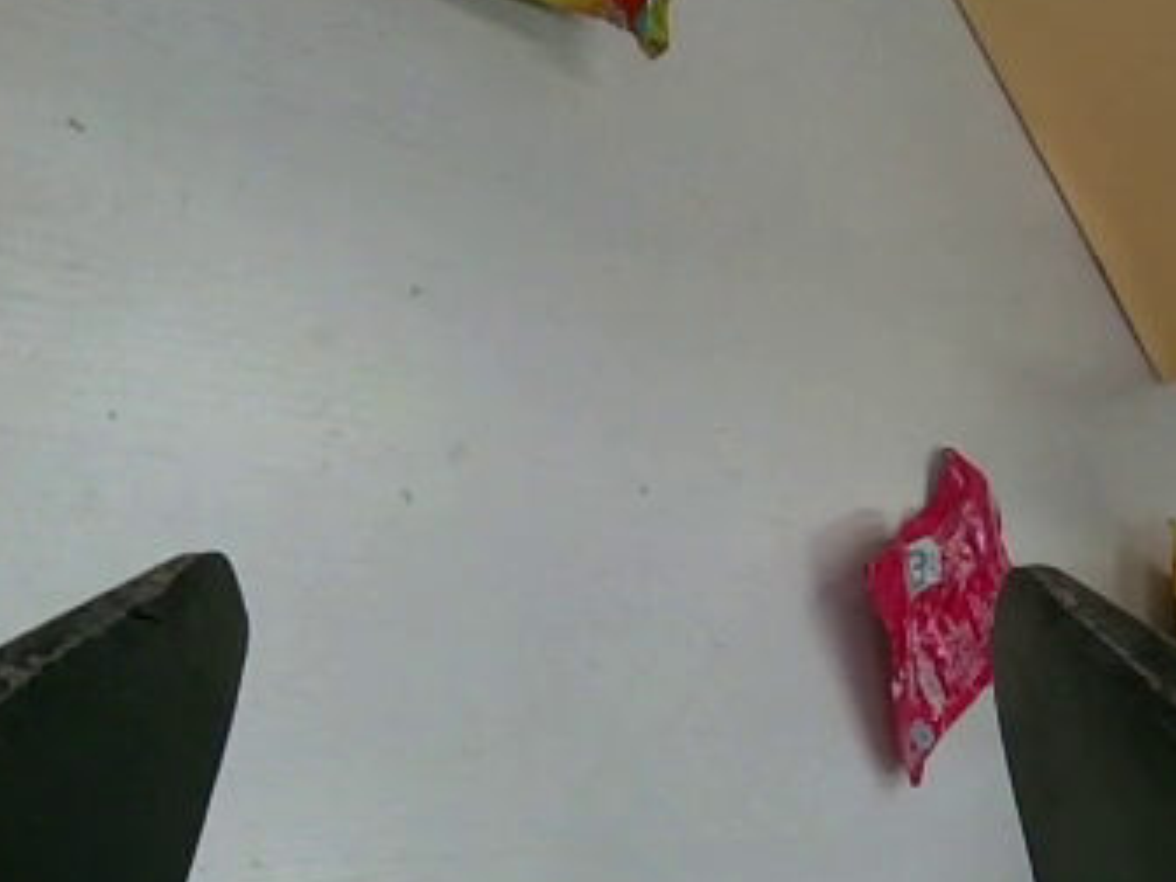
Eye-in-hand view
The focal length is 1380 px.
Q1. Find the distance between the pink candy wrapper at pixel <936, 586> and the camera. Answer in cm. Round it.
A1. 49

